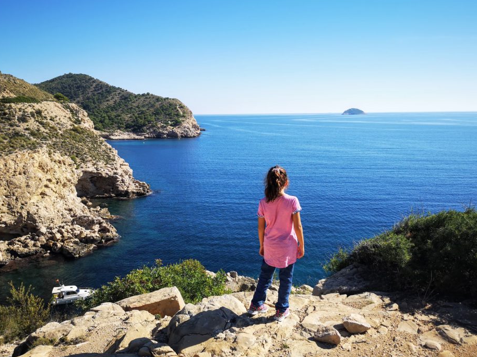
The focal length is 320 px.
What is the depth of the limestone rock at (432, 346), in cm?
554.3
